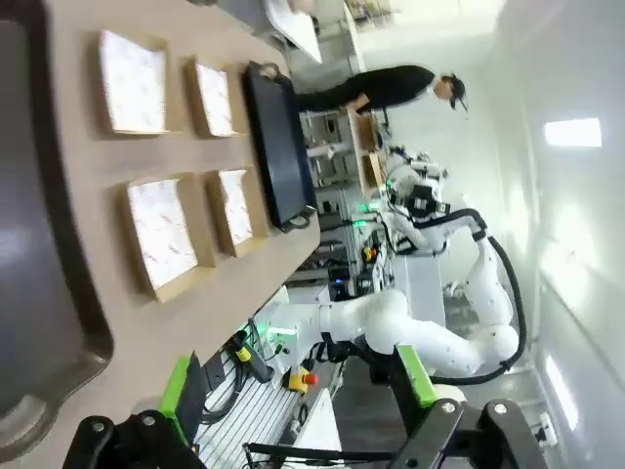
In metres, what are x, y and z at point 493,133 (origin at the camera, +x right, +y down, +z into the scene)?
(2.123, -1.234, 3.626)

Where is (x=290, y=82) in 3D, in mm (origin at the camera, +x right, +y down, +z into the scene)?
(-58, -433, 912)

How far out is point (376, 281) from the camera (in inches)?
98.25

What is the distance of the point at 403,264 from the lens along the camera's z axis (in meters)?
2.577

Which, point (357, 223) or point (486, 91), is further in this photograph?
point (486, 91)

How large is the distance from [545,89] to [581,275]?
61.93 inches

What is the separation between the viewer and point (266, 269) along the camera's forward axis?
2.342 feet

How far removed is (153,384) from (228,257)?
258mm

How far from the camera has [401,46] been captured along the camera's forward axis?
3.141m

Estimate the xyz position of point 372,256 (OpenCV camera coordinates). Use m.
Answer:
(0.453, 0.128, 2.603)

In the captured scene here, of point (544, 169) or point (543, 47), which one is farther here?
point (544, 169)

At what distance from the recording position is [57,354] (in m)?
0.257

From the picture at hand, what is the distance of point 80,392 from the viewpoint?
0.273m

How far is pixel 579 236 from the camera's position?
2303mm

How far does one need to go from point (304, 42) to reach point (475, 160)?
3220mm

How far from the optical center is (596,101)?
5.366 ft

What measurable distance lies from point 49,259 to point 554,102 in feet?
10.257

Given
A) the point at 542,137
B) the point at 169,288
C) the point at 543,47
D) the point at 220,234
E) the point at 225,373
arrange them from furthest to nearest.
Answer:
the point at 542,137 → the point at 543,47 → the point at 225,373 → the point at 220,234 → the point at 169,288

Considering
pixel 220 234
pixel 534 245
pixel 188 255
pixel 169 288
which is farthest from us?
pixel 534 245

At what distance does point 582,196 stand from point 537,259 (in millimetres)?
1296

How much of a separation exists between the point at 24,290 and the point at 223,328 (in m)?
0.338

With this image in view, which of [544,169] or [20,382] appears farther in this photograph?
[544,169]

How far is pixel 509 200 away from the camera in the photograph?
3700 mm
